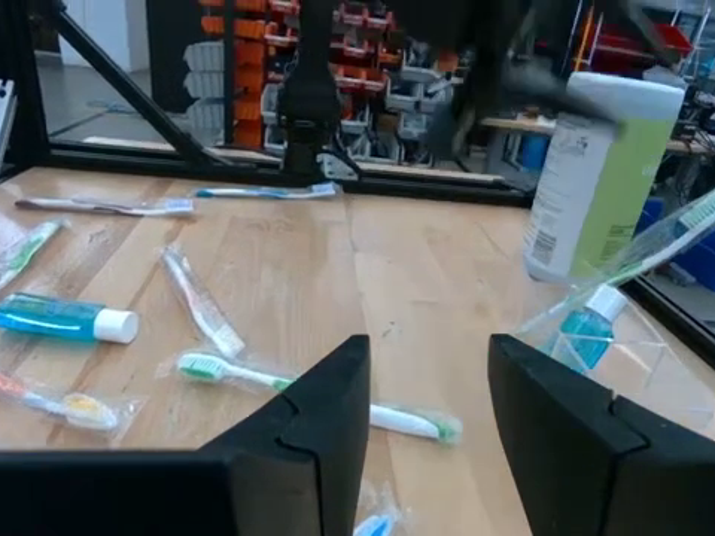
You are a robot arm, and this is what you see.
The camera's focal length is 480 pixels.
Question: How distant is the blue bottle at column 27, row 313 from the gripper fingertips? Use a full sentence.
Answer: The distance from the fingertips to the blue bottle at column 27, row 313 is 341 millimetres.

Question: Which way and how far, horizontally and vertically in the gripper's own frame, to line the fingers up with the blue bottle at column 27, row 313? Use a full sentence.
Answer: In gripper coordinates, pointing the fingers straight at the blue bottle at column 27, row 313 calls for a shift of 258 millimetres left and 89 millimetres down.

